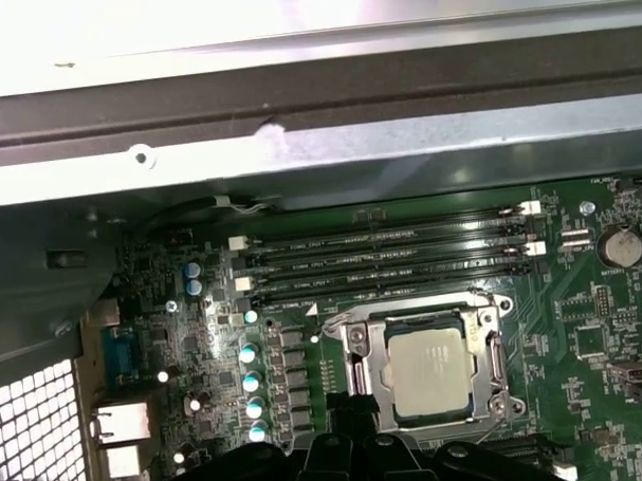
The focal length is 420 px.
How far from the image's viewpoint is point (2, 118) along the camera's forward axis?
0.237ft

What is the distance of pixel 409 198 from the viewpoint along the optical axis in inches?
8.57

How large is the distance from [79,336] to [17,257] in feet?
0.273

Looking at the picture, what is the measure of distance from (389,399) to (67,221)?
166mm

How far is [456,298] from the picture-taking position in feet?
0.725

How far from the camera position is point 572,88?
0.075m

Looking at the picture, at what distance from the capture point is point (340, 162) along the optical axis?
0.245ft

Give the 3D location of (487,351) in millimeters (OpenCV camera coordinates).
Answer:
(87, 58, 215)

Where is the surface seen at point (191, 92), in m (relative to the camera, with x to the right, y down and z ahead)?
(-0.022, -0.025, 0.073)

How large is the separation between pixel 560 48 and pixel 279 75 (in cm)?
5.0

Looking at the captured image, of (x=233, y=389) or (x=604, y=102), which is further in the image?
(x=233, y=389)

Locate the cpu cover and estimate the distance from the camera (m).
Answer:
(371, 356), 0.214 m

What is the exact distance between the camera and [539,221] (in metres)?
0.209

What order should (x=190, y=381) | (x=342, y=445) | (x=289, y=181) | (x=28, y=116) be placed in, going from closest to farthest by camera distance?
(x=28, y=116) → (x=342, y=445) → (x=289, y=181) → (x=190, y=381)

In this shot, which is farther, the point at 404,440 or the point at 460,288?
the point at 460,288

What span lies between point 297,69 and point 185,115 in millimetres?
21

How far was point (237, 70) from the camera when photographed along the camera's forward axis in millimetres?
73

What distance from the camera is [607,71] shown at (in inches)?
2.93

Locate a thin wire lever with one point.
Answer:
(496, 429)
